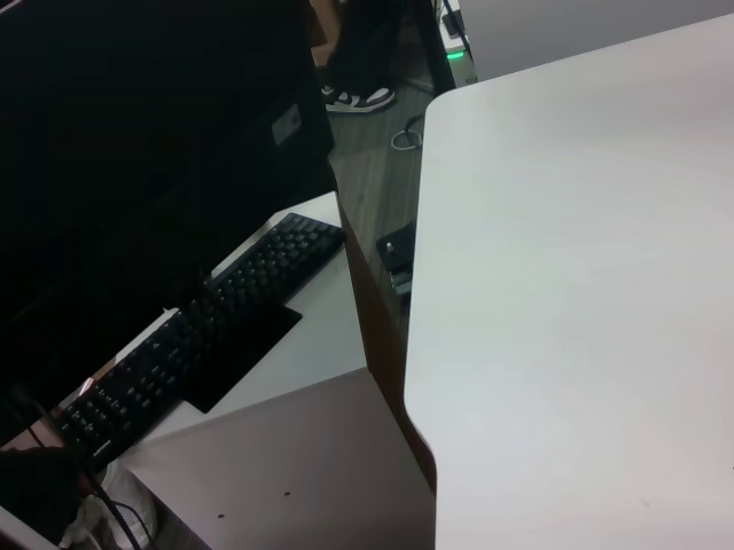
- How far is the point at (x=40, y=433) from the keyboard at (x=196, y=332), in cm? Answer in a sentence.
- The vector from the point at (x=40, y=433) to the keyboard at (x=196, y=332) has a length of 20.0cm.
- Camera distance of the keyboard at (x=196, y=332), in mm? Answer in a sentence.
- Measured from the camera, the keyboard at (x=196, y=332) is 850mm away.
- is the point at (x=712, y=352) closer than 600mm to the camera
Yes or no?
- Yes.
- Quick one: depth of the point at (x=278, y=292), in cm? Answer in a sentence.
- From the lens, the point at (x=278, y=292) is about 86.6cm away.
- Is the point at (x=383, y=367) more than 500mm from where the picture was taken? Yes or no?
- Yes.
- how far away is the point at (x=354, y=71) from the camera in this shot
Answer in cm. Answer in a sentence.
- Relative to the camera, the point at (x=354, y=71) sits at a depth of 230.3cm.
